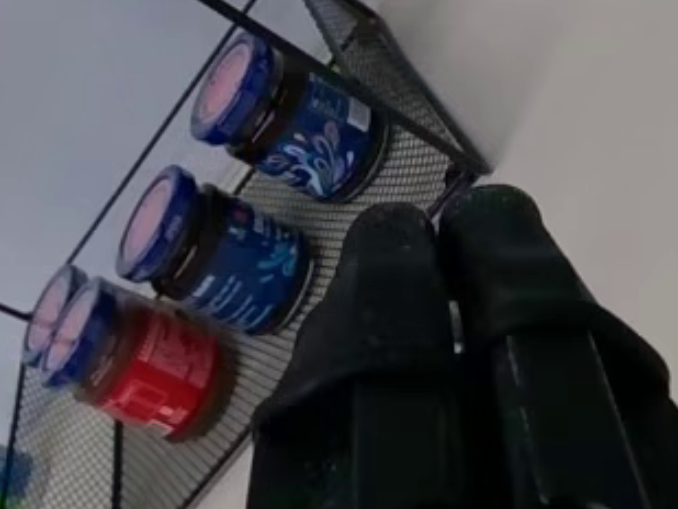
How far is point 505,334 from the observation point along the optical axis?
0.07m

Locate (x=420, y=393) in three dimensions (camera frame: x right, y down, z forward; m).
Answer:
(0.006, 0.010, 0.064)

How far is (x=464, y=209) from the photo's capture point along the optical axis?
9.3 centimetres

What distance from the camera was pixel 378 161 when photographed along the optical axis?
40.4 centimetres

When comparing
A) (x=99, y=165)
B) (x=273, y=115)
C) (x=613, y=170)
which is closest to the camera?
(x=613, y=170)

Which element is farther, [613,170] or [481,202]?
[613,170]

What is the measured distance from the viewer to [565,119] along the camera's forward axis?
31.5cm

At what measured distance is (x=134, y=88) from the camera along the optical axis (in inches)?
20.32

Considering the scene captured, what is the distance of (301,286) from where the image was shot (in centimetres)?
40.9

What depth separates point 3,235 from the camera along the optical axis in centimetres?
56.1

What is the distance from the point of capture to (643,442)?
67 mm

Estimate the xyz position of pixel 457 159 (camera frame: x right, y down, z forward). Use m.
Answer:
(0.046, -0.037, 0.333)

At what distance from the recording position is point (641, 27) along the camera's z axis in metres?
0.30

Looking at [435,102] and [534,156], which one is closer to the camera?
[534,156]

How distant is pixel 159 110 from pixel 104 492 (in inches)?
8.77

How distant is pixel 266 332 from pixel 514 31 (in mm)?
180

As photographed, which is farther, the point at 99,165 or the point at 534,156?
the point at 99,165

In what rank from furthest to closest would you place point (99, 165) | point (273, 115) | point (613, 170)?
point (99, 165) > point (273, 115) > point (613, 170)

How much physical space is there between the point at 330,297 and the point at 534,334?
0.02m

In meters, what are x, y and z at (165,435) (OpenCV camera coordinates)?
(-0.084, 0.087, 0.432)

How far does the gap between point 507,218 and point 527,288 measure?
0.02 metres

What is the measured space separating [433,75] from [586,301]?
1.131 feet

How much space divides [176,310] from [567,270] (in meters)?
0.39
